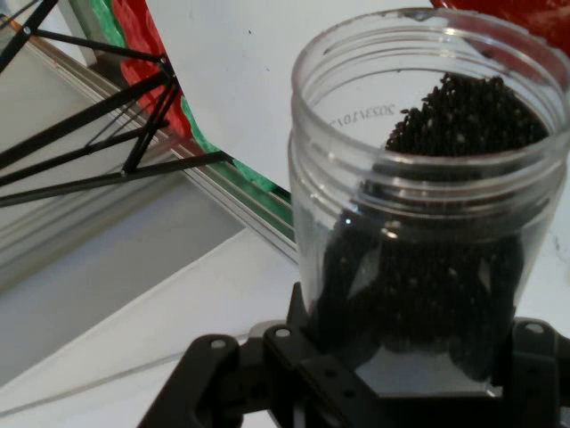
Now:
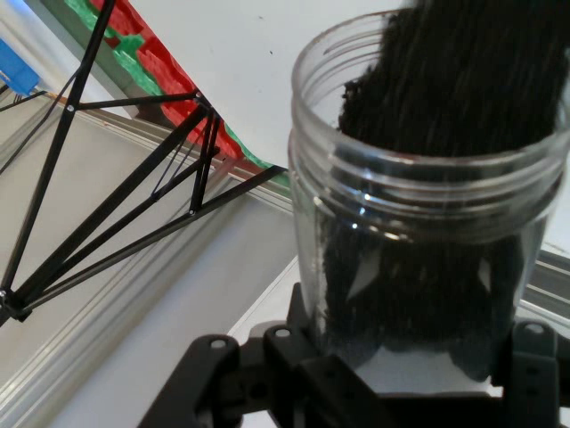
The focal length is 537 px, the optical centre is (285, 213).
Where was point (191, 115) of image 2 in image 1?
[148, 78]
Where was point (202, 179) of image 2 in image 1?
[142, 147]
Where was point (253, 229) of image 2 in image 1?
[180, 211]
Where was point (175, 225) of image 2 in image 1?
[102, 181]
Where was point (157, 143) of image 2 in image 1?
[102, 97]
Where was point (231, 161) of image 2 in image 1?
[176, 139]
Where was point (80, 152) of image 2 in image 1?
[20, 84]
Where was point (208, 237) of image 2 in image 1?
[132, 206]
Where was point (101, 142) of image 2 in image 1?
[45, 81]
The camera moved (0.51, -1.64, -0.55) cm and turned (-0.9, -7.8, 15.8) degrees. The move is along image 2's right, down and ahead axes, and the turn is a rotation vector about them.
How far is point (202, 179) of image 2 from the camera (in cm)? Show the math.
Match in image 1: (142, 147)
Lens distortion: small
Corrected for the turn = (142, 147) rotated by (0.9, 7.8, -15.8) degrees = (204, 171)
Disparity in y = 171 − 179 = -8 px, too small to triangulate
Depth by eye ≈ 88.4 cm
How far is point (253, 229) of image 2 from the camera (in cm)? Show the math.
Match in image 1: (180, 211)
Lens distortion: small
Corrected for the turn = (180, 211) rotated by (0.9, 7.8, -15.8) degrees = (256, 221)
Disparity in y = 221 − 229 = -8 px, too small to triangulate
Depth by eye ≈ 103.8 cm
